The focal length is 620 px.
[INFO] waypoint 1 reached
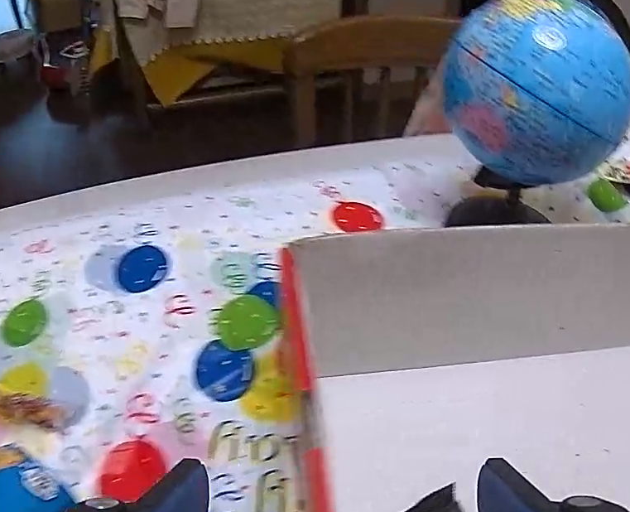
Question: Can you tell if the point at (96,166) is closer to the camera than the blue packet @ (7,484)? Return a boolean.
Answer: False

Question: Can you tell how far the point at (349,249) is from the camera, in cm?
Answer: 31.6cm

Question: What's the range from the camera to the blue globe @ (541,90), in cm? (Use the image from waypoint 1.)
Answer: 34.2cm

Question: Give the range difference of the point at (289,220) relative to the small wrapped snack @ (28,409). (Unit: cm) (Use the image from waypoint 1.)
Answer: 15.7cm

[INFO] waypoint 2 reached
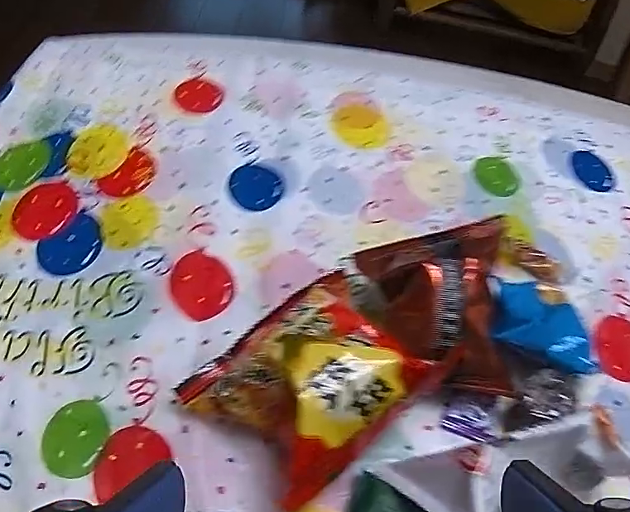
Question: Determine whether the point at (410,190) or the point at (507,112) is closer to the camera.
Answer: The point at (410,190)

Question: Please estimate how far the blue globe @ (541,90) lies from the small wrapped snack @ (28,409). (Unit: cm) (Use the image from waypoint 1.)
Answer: 35.9cm

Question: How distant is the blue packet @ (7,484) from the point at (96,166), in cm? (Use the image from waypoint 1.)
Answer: 174.4cm

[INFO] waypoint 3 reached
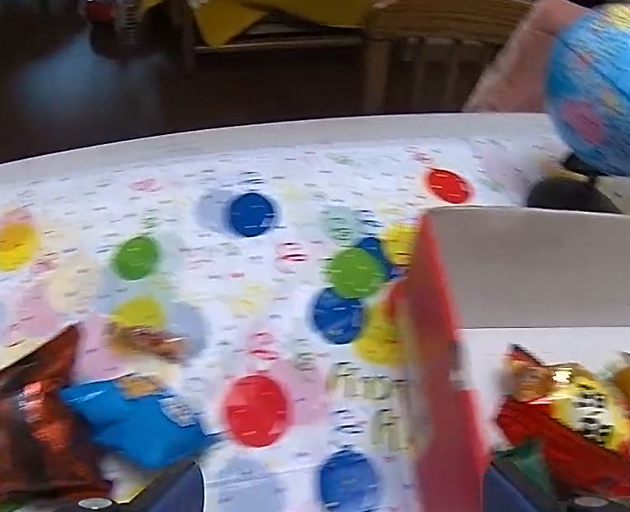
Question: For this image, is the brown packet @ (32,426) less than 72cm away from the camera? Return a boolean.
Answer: True

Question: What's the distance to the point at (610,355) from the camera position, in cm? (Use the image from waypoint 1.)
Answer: 39.2cm

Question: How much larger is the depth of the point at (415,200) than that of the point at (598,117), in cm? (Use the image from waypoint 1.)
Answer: 17.4cm

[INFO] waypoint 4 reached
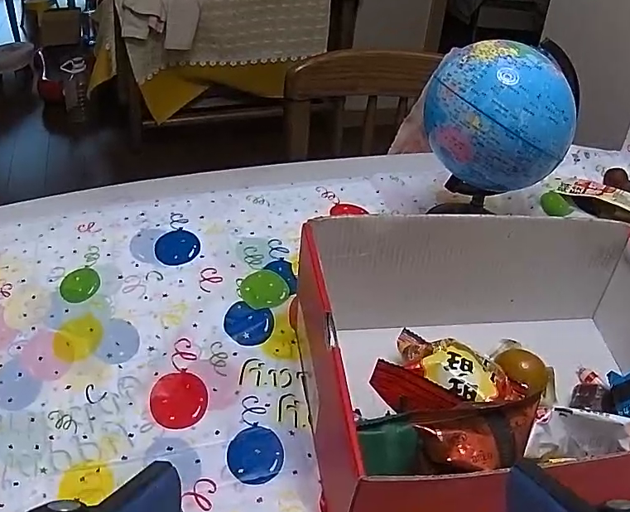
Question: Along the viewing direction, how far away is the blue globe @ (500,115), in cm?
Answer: 46.7cm

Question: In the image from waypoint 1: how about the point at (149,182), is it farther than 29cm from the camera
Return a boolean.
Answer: True

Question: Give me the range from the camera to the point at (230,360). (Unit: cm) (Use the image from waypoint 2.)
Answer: 27.5cm

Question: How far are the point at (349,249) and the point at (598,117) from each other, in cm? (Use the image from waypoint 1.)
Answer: 17.8cm

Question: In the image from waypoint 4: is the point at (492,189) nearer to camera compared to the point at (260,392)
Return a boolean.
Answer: False

